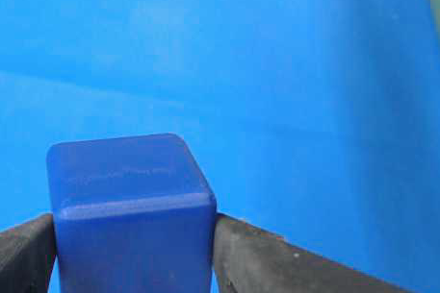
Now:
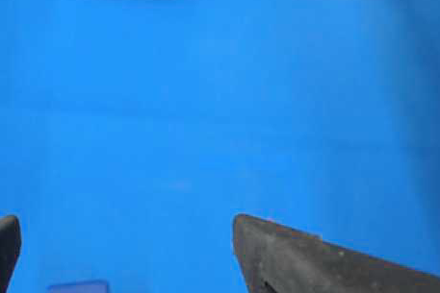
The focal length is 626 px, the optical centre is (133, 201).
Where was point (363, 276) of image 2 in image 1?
on the gripper
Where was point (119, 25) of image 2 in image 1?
out of view
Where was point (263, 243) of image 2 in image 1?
on the gripper
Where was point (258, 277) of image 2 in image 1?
on the gripper
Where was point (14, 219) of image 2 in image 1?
on the gripper
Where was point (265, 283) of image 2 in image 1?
on the gripper
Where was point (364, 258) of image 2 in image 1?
on the gripper
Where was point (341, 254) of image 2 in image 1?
on the gripper
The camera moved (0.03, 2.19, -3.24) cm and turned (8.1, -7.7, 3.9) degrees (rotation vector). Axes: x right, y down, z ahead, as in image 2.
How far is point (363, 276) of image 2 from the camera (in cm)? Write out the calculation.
In image 1: it moves with the camera, so can't triangulate
Estimated depth ≈ 10.1 cm
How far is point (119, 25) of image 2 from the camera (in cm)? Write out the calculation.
In image 1: out of view, so can't triangulate
Estimated depth ≈ 59.4 cm
